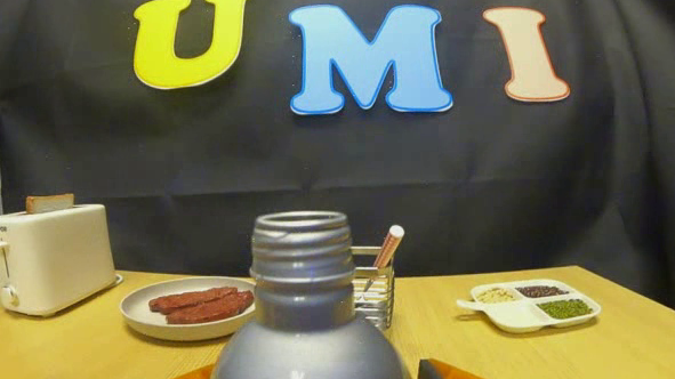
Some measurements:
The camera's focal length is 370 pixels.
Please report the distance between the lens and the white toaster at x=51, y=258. Roughly 16.0 inches.
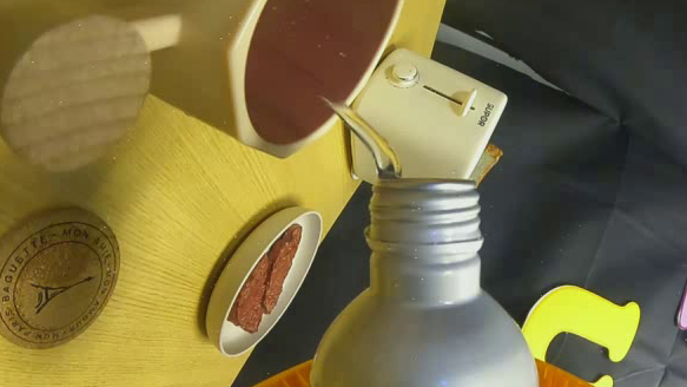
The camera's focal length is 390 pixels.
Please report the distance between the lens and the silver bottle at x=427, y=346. Roughly 3.3 inches.
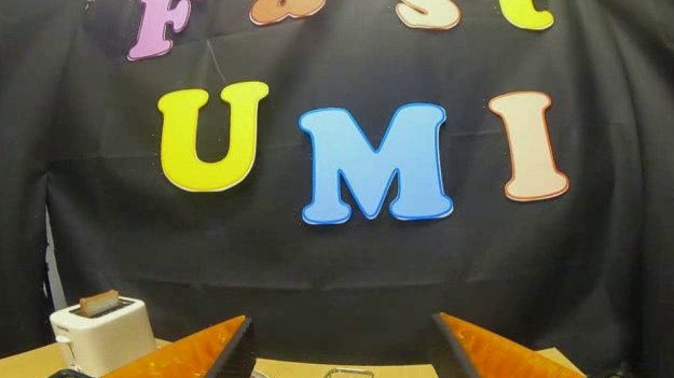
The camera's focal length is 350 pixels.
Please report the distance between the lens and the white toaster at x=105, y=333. Roughly 18.9 inches.
